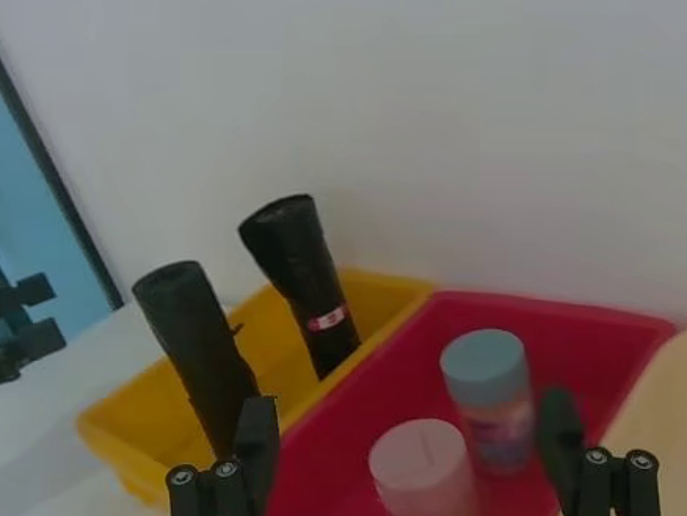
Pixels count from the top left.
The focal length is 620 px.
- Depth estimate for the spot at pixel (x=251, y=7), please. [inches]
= 19.3
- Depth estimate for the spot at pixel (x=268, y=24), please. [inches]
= 19.2
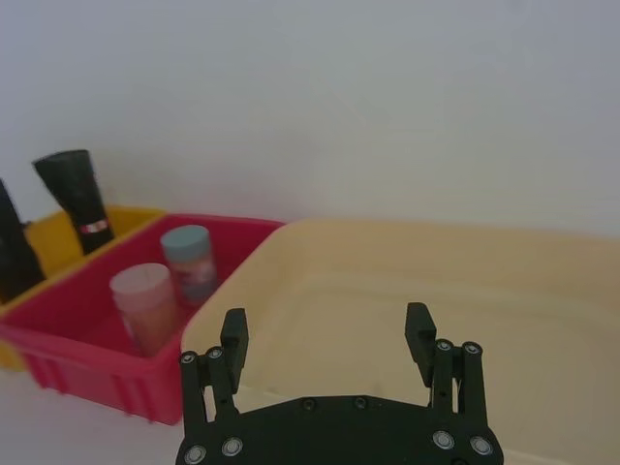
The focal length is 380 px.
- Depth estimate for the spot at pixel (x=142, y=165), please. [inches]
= 20.6
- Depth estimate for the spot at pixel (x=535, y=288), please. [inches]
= 14.7
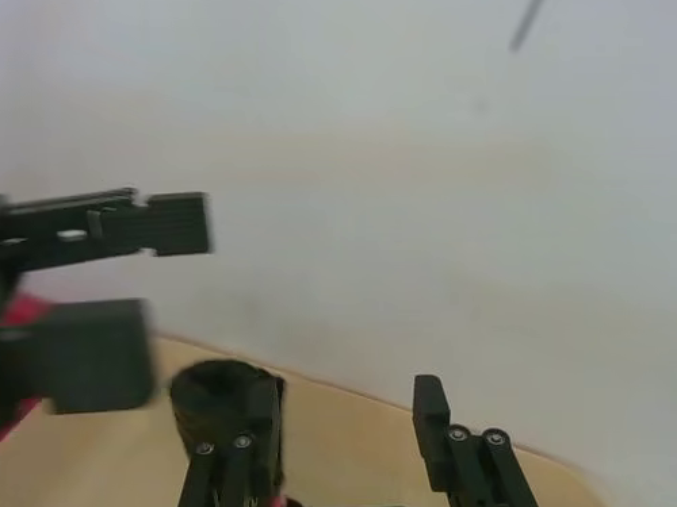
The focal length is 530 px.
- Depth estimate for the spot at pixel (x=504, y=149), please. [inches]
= 9.0
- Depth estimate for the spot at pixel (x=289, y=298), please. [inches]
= 13.0
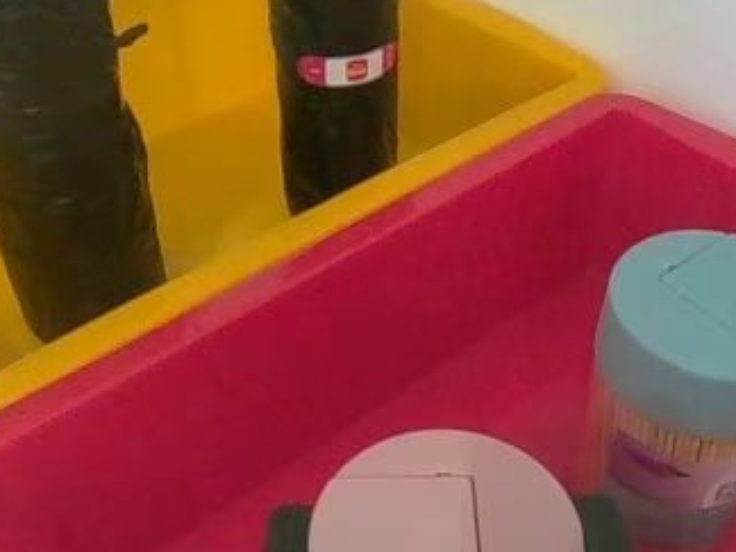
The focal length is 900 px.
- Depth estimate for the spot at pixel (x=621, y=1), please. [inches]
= 12.2
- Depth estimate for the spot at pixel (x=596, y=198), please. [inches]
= 12.2
